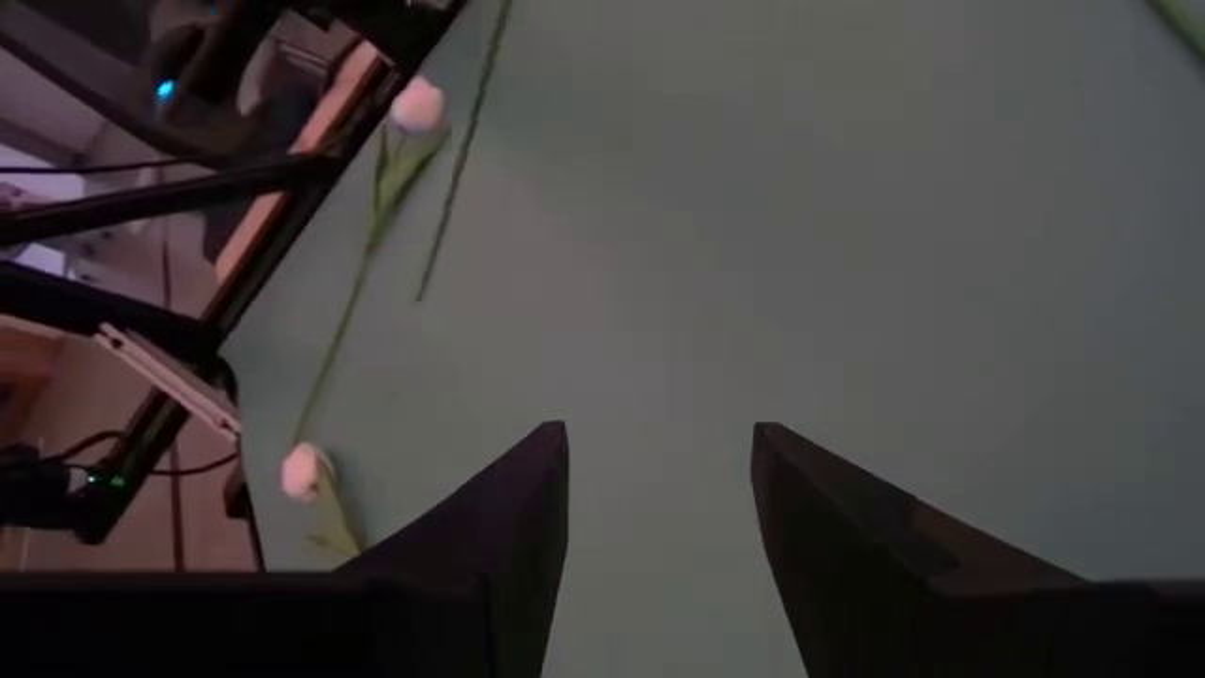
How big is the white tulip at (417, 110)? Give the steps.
Physical span ≈ 4.3 cm
Edges: (403, 127), (437, 87)
Span in the image = sqrt((437 - 403)^2 + (127 - 87)^2) = 52 px
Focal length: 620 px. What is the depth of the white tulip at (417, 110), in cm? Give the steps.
Distance = focal length * physical span / span in the image = 620 * 4.3 / 52 = 51.3 cm
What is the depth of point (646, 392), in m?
0.29
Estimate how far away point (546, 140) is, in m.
0.41
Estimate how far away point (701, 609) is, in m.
0.24
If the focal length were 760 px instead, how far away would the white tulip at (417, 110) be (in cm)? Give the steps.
Distance = focal length * physical span / span in the image = 760 * 4.3 / 52 = 62.8 cm
